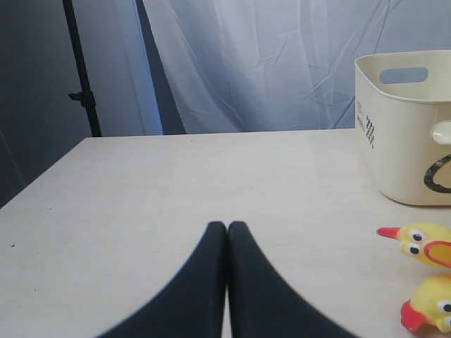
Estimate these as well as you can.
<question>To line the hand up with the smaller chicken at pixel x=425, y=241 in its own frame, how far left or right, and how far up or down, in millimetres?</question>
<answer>right by 162, down by 95</answer>
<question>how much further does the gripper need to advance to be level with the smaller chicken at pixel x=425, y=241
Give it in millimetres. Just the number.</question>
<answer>141</answer>
